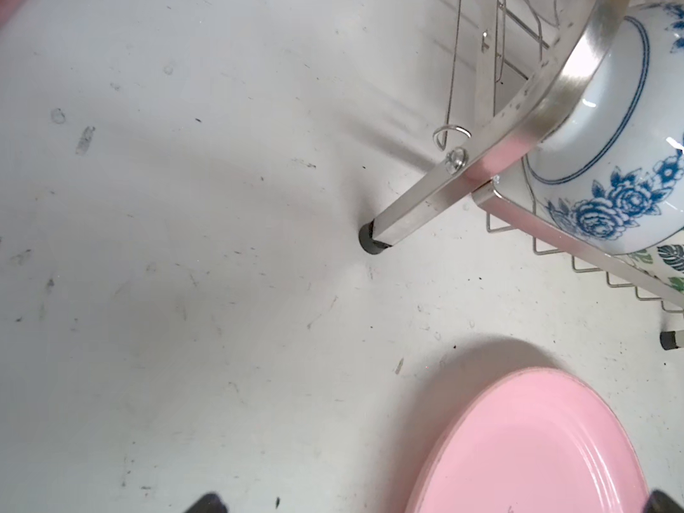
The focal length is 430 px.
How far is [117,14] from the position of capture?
7.98 inches

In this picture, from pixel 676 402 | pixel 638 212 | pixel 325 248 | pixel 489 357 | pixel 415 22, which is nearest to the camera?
pixel 638 212

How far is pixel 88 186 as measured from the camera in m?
0.18

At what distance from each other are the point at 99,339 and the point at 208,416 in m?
0.05

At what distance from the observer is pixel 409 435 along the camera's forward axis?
8.34 inches

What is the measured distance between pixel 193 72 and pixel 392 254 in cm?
12.1

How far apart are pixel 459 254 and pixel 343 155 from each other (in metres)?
0.09

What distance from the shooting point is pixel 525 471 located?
0.23 metres

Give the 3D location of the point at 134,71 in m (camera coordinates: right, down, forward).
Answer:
(-0.081, -0.071, 0.200)

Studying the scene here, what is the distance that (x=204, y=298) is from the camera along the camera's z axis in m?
0.19

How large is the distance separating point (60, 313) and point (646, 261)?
0.27 m

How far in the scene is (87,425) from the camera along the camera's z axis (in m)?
0.17

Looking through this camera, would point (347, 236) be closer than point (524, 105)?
No

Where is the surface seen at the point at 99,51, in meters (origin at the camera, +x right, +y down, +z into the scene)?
(-0.092, -0.076, 0.196)

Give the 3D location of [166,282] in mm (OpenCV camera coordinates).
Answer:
(-65, 10, 185)

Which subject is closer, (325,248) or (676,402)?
(325,248)

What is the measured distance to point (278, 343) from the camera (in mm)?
197

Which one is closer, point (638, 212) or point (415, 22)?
point (638, 212)

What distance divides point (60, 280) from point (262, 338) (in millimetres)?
71

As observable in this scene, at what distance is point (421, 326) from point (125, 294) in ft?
0.44

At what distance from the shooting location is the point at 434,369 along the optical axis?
228 millimetres

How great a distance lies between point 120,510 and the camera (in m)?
0.16

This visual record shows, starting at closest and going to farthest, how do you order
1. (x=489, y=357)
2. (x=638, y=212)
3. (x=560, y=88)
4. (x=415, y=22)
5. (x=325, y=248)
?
(x=560, y=88)
(x=638, y=212)
(x=325, y=248)
(x=489, y=357)
(x=415, y=22)
